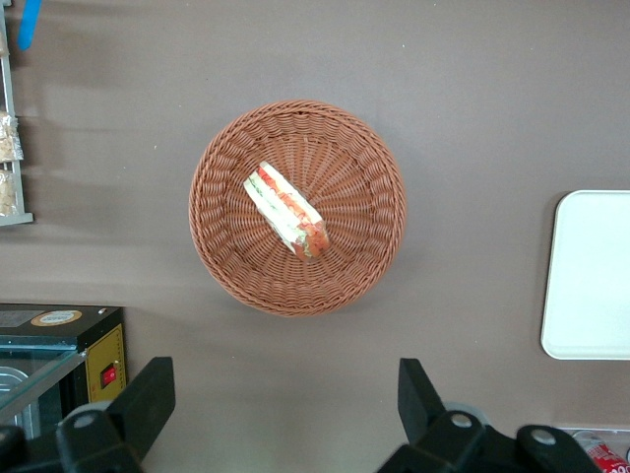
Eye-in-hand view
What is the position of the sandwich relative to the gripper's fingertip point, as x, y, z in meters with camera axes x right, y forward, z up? (-0.028, 0.303, 0.090)
